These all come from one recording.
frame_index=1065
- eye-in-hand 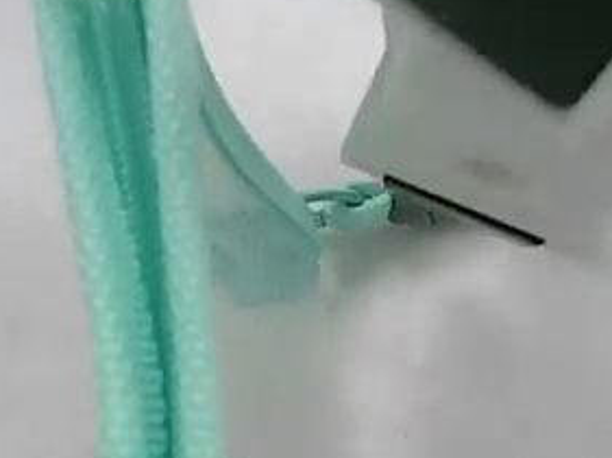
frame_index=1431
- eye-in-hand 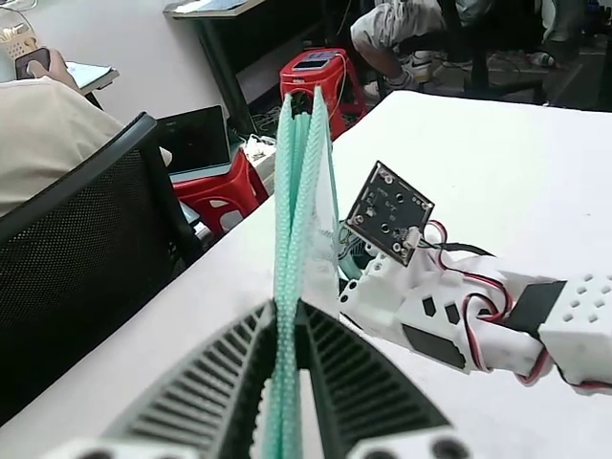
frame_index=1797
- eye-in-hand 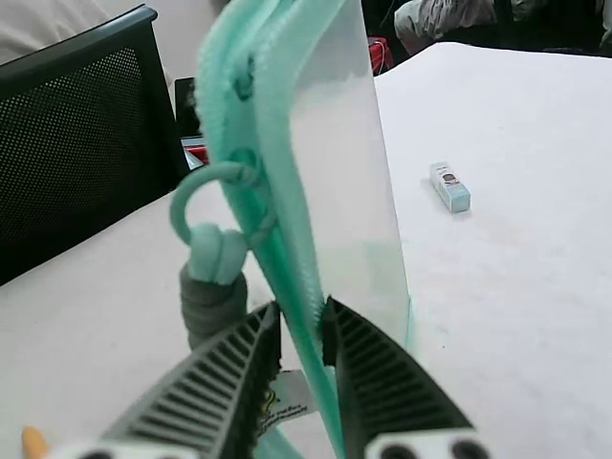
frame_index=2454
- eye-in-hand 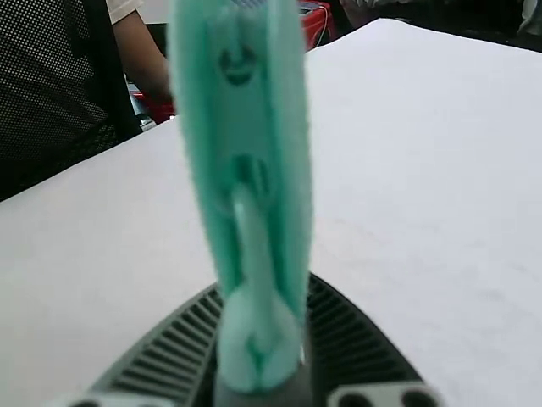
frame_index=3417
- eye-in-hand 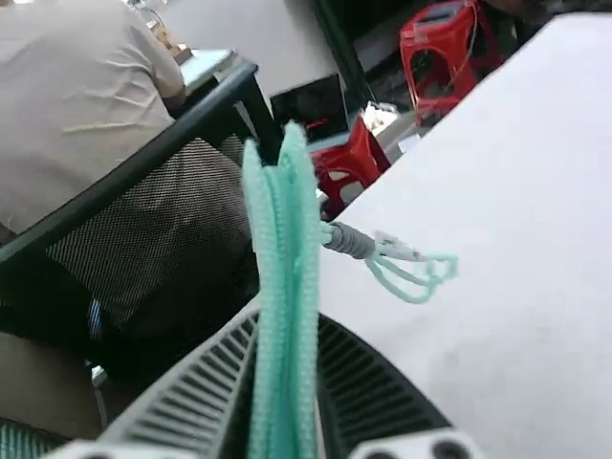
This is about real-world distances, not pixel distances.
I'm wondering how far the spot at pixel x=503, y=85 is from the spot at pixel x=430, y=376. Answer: 41.7 centimetres
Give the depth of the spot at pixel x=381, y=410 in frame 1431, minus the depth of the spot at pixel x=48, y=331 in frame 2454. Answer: -18.7 centimetres
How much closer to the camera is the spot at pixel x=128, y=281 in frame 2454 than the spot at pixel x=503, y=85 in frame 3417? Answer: 26.7 centimetres
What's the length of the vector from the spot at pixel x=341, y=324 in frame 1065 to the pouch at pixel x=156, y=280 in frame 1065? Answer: 9.9 centimetres
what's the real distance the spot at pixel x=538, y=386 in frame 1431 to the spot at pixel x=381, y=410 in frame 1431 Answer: 32.5 centimetres
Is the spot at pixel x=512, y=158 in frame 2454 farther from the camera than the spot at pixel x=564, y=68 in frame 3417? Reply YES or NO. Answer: NO
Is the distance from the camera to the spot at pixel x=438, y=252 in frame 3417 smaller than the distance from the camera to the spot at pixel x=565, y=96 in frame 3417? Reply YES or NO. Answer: YES
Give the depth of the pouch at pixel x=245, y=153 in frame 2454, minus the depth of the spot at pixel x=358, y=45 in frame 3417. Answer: -232.7 centimetres
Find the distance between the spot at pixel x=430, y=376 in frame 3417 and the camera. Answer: 33.2 centimetres
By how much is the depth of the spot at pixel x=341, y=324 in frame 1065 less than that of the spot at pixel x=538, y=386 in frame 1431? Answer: 12.3 centimetres
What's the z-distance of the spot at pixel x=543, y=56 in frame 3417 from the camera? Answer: 57.8 centimetres
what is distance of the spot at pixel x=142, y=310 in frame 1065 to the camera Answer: 13.0 centimetres
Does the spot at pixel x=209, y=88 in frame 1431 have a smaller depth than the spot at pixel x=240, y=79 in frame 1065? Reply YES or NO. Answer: NO
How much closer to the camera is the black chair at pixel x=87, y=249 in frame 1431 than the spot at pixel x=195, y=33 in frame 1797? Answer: 157.1 centimetres
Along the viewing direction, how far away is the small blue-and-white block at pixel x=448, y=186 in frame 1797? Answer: 37.6 centimetres
